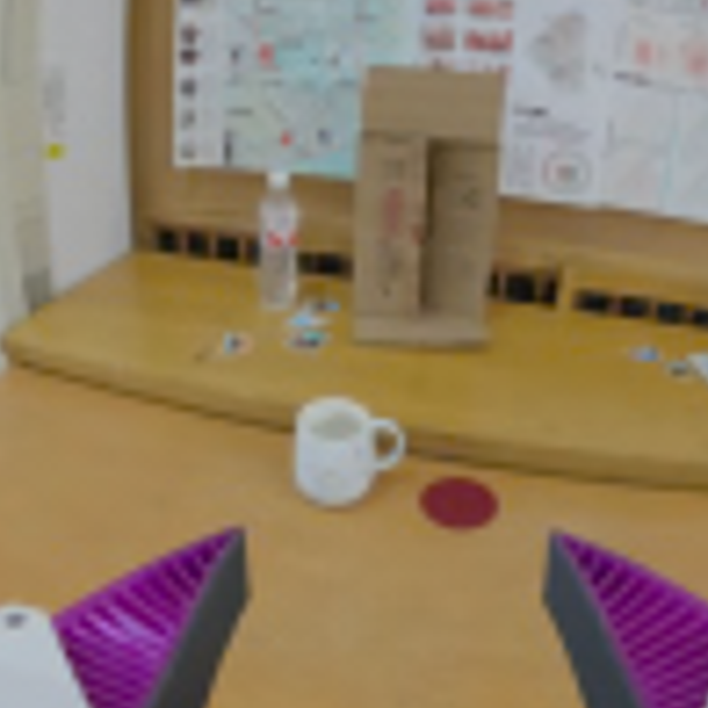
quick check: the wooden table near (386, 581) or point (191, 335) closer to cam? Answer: The wooden table near (386, 581) is in front.
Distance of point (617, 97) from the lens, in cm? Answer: 96.4 cm.
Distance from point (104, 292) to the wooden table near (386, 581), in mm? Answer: Somewhere around 769 mm.
